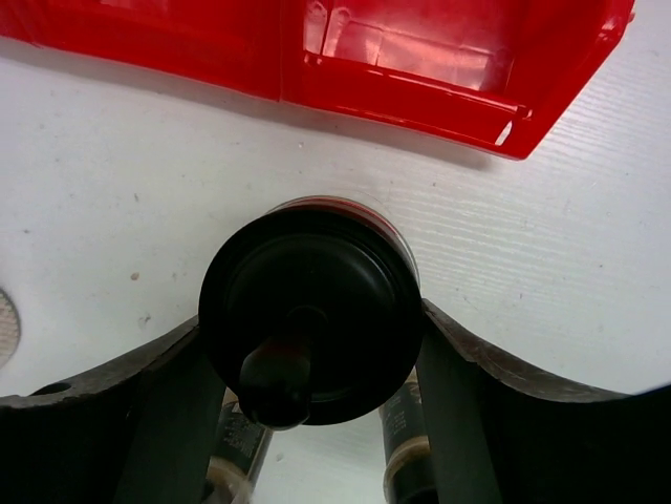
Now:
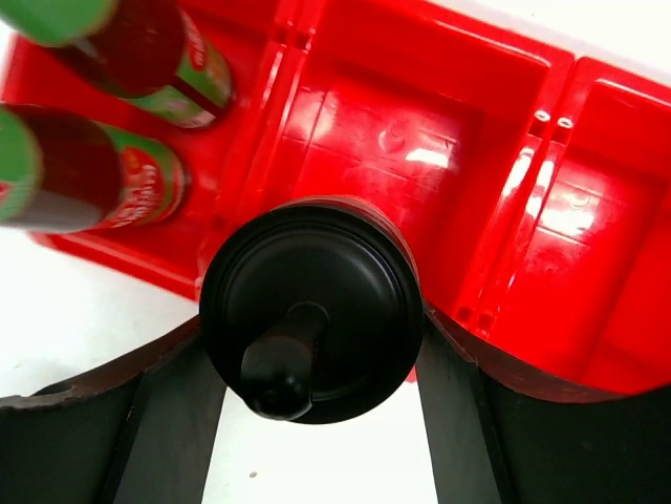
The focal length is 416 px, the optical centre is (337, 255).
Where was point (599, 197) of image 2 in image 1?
out of view
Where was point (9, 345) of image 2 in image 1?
out of view
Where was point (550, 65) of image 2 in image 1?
out of view
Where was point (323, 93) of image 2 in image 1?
out of view
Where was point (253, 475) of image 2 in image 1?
[130, 274]
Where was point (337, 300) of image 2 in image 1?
moved
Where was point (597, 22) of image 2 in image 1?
out of view
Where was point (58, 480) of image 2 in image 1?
on the gripper
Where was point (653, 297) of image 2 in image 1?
out of view
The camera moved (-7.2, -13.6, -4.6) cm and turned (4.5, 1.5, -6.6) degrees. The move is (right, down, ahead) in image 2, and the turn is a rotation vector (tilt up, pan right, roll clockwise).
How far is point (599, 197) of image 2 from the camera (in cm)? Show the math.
Same point in image 1: out of view, so can't triangulate
Depth ≈ 25.6 cm
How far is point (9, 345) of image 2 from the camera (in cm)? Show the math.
Same point in image 1: out of view, so can't triangulate
Depth ≈ 28.5 cm
